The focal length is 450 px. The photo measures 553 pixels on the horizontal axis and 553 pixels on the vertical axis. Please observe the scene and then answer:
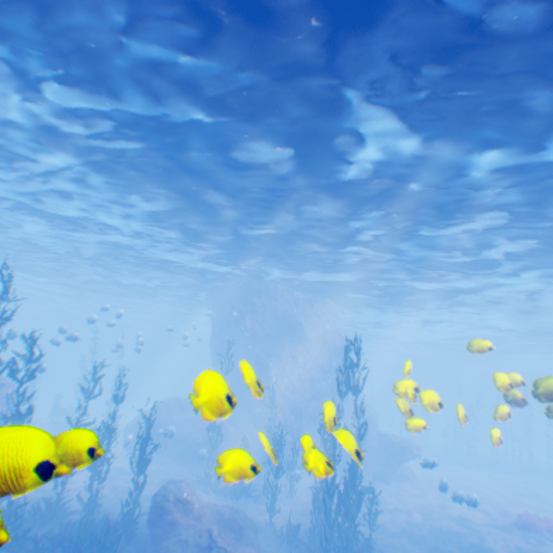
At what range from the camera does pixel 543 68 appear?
9434mm

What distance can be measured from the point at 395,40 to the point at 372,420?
1235 inches

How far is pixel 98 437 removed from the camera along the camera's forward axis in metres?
17.3

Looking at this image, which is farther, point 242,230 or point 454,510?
point 454,510

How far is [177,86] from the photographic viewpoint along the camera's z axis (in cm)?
1186

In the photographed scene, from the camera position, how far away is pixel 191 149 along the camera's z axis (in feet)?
49.7

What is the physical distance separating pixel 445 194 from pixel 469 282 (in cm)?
1302

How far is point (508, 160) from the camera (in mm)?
13229

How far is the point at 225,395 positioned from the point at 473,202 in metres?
14.4

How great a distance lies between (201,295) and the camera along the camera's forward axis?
139 feet

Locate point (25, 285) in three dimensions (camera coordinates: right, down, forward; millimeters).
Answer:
(-26392, 822, 49029)

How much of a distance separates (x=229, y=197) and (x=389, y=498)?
1907 centimetres

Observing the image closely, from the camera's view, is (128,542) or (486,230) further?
(486,230)

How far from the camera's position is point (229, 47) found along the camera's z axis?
10.2m

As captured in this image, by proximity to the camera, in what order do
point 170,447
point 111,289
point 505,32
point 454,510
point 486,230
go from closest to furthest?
point 505,32 < point 486,230 < point 454,510 < point 170,447 < point 111,289

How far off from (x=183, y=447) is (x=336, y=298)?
51.7 ft

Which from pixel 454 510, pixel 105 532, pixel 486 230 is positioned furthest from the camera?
pixel 454 510

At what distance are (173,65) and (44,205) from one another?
1479 cm

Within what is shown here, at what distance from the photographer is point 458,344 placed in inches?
2183

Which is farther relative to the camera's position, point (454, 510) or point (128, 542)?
point (454, 510)

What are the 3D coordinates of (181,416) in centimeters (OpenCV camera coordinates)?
(-625, 926, 3080)

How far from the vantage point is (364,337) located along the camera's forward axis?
59325 millimetres

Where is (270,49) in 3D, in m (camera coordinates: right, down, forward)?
(-0.12, -5.19, 10.07)
